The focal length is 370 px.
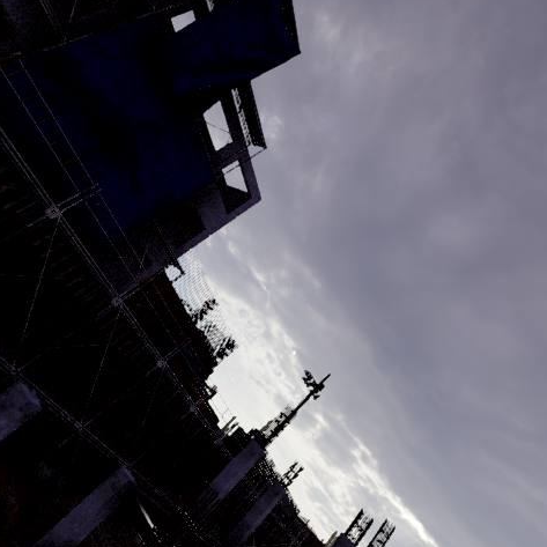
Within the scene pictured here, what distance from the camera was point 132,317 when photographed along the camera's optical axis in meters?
14.3

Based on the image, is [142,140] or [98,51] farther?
[142,140]

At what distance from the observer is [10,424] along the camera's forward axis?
8.21 meters

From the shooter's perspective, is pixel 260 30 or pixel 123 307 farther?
pixel 260 30

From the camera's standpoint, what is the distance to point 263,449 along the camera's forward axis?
16.7m

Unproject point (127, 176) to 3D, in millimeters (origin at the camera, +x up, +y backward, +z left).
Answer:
(4545, -16899, 6794)

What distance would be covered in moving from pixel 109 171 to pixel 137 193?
166 cm

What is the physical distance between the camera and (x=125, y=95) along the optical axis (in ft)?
50.9

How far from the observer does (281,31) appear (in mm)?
19136

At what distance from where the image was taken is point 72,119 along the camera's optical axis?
1451cm

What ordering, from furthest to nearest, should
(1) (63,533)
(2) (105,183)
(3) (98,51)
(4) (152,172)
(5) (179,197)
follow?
(5) (179,197) → (4) (152,172) → (2) (105,183) → (3) (98,51) → (1) (63,533)

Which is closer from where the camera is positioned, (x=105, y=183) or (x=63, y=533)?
(x=63, y=533)

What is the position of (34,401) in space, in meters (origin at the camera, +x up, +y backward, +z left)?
(-2.91, -8.40, 5.48)

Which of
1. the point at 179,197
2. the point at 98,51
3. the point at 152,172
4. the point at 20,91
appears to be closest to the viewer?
the point at 20,91

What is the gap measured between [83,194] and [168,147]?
4.54 meters

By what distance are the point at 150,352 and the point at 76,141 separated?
9.80m

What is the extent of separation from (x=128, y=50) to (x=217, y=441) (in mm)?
20130

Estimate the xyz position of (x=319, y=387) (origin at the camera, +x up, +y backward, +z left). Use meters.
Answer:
(-10.30, -33.98, -4.12)

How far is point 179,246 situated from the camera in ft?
73.9

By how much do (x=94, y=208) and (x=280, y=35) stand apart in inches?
517

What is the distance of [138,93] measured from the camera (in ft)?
51.9

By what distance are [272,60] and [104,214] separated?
1197cm

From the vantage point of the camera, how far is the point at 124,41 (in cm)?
1466
